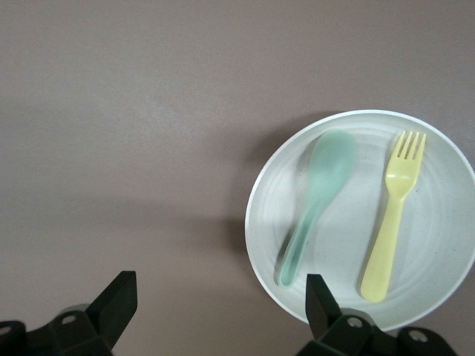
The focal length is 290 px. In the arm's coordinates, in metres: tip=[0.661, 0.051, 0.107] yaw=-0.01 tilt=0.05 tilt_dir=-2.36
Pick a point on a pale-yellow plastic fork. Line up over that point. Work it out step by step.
Pale-yellow plastic fork: pixel (394, 215)
Where the gripper would land: (233, 232)
Gap right in the picture ≈ 0.145 m
Gap up in the picture ≈ 0.017 m
Picture right, in the arm's axes = (cos(yaw), sin(yaw)) = (cos(-0.01), sin(-0.01)) = (1.000, -0.010)
Picture up, in the arm's axes = (-sin(yaw), cos(yaw)) = (0.010, 1.000)
Move = gap right × picture right + gap up × picture up = 0.145 × (1.000, -0.010) + 0.017 × (0.010, 1.000) = (0.145, 0.016) m
New position = tip + move = (0.661, 0.051) + (0.145, 0.016) = (0.806, 0.067) m
Distance to move = √(0.145² + 0.016²) = 0.146 m
Lined up already (within 0.02 m)? 0.146 ≥ 0.02, so no
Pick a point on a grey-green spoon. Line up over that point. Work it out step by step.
Grey-green spoon: pixel (317, 202)
Where the gripper would land: (233, 232)
Gap right in the picture ≈ 0.075 m
Gap up in the picture ≈ 0.032 m
Picture right, in the arm's axes = (cos(yaw), sin(yaw)) = (cos(-0.01), sin(-0.01)) = (1.000, -0.010)
Picture up, in the arm's axes = (-sin(yaw), cos(yaw)) = (0.010, 1.000)
Move = gap right × picture right + gap up × picture up = 0.075 × (1.000, -0.010) + 0.032 × (0.010, 1.000) = (0.075, 0.031) m
New position = tip + move = (0.661, 0.051) + (0.075, 0.031) = (0.736, 0.082) m
Distance to move = √(0.075² + 0.031²) = 0.081 m
Lined up already (within 0.02 m)? 0.081 ≥ 0.02, so no
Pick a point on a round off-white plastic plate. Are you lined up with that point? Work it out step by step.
Round off-white plastic plate: pixel (361, 219)
Where the gripper would land: (233, 232)
Gap right in the picture ≈ 0.120 m
Gap up in the picture ≈ 0.012 m
Picture right, in the arm's axes = (cos(yaw), sin(yaw)) = (cos(-0.01), sin(-0.01)) = (1.000, -0.010)
Picture up, in the arm's axes = (-sin(yaw), cos(yaw)) = (0.010, 1.000)
Move = gap right × picture right + gap up × picture up = 0.120 × (1.000, -0.010) + 0.012 × (0.010, 1.000) = (0.120, 0.011) m
New position = tip + move = (0.661, 0.051) + (0.120, 0.011) = (0.781, 0.062) m
Distance to move = √(0.120² + 0.011²) = 0.121 m
Lined up (within 0.02 m)? 0.121 ≥ 0.02, so no
